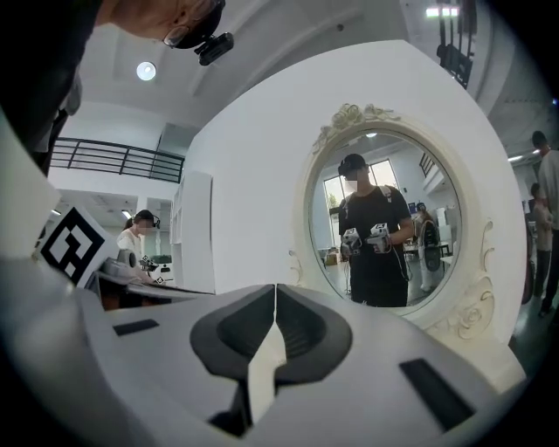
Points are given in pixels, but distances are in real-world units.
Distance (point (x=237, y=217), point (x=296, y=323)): 74cm
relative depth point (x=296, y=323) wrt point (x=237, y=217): -69cm
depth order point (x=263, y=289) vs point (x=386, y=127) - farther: point (x=386, y=127)
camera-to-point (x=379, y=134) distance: 30cm
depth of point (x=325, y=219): 42cm
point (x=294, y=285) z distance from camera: 45cm
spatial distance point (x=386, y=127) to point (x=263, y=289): 49cm
